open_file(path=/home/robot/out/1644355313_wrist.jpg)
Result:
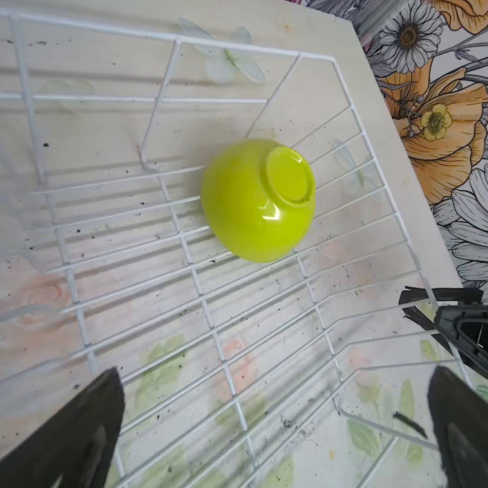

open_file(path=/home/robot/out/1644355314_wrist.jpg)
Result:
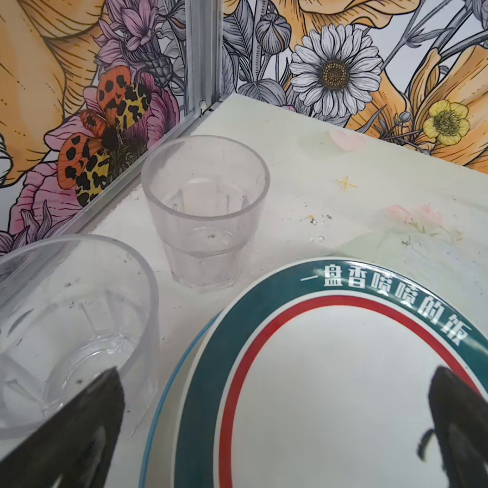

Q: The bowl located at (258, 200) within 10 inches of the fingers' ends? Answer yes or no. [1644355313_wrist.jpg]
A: yes
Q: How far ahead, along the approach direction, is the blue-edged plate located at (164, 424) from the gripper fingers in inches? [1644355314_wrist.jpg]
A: roughly 1.3 inches
